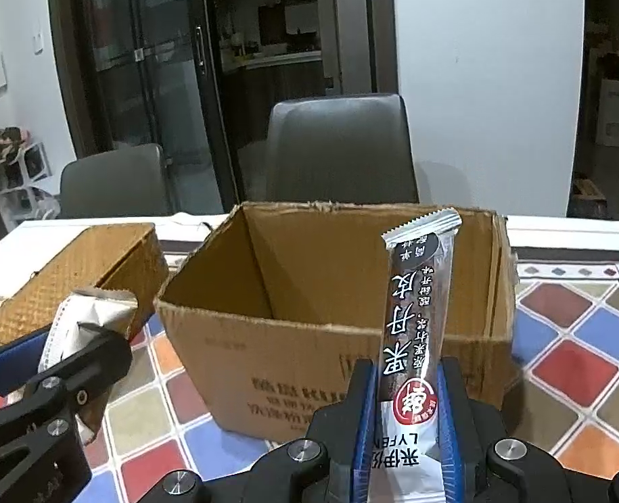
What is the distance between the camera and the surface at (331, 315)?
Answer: 419 millimeters
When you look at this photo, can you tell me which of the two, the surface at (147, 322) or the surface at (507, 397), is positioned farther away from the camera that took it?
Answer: the surface at (147, 322)
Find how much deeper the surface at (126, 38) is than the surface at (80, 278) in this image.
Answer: 1108 millimeters
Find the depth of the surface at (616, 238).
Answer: 493 millimeters
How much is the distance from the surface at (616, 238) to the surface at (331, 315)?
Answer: 439 millimeters
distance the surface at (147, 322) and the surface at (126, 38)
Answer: 1594 millimeters
